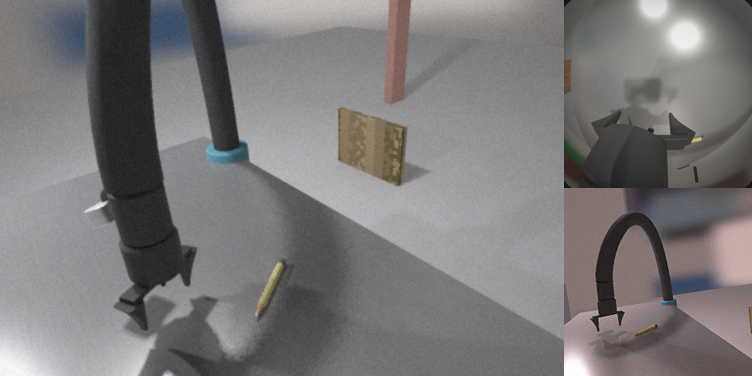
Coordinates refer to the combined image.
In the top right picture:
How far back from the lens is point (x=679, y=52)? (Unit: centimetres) 9.3 cm
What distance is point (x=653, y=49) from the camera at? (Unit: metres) 0.094 m
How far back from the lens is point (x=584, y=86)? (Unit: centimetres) 12.6 cm
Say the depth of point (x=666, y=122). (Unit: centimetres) 14.0 cm
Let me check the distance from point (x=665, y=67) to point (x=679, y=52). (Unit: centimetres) 2.9 cm
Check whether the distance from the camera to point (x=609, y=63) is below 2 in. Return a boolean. false
